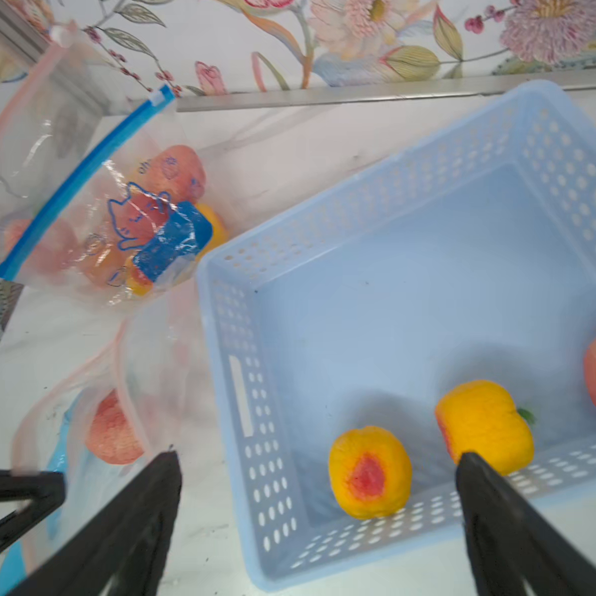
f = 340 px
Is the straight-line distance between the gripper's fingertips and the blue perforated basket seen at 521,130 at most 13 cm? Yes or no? No
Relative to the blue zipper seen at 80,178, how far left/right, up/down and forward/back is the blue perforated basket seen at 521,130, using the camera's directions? 41 cm to the right / 3 cm up / 4 cm back
